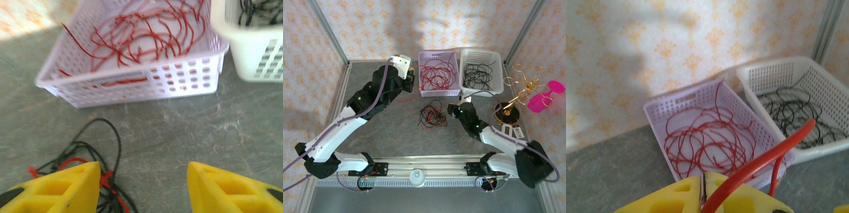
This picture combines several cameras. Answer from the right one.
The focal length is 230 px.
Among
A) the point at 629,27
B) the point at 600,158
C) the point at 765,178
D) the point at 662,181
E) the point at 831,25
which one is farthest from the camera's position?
the point at 831,25

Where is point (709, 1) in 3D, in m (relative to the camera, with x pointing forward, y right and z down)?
(0.556, 0.006, -0.261)

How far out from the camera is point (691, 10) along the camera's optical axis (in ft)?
1.805

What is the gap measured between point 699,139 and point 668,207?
1.851 feet

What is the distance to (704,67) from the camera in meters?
0.678

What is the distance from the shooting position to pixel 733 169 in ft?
1.841

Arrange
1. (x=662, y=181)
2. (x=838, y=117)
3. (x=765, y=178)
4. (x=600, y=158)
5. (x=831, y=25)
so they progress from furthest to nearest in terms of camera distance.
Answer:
(x=831, y=25) → (x=838, y=117) → (x=600, y=158) → (x=662, y=181) → (x=765, y=178)

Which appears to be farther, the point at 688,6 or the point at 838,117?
the point at 838,117

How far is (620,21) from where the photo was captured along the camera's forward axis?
1.626 ft

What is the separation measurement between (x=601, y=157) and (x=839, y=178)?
604 mm

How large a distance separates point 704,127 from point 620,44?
1.042ft

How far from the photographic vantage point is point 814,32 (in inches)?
30.92

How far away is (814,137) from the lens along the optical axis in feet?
2.056

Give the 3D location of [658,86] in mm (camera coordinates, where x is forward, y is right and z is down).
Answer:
(645, -141, -58)

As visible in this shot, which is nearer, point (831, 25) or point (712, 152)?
point (712, 152)

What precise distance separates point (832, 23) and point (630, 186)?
30.89 inches

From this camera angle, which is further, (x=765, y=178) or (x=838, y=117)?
(x=838, y=117)

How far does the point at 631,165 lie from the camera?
58.3cm

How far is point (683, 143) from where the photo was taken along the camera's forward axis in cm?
62.5

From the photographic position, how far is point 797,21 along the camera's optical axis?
72.1 centimetres

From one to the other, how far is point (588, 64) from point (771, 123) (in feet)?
1.486

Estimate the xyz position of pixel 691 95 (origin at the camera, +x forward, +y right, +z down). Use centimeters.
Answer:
(68.5, -4.8, -3.5)

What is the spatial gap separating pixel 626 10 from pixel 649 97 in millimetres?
249
